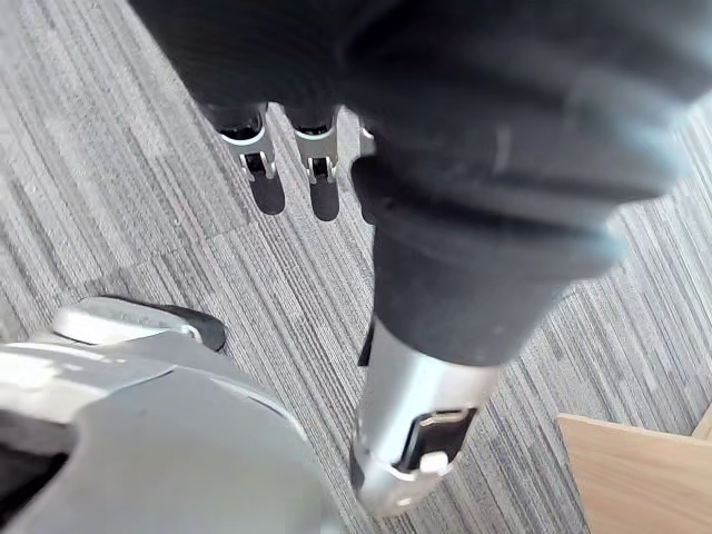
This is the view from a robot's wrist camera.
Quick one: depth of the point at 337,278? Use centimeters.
around 62.9 centimeters

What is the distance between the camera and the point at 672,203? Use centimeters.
around 121.1 centimeters

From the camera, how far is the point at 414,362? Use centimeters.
around 6.4 centimeters

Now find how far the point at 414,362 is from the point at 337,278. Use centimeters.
around 56.8 centimeters

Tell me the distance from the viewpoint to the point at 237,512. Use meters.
around 0.120 meters

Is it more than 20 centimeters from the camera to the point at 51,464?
no

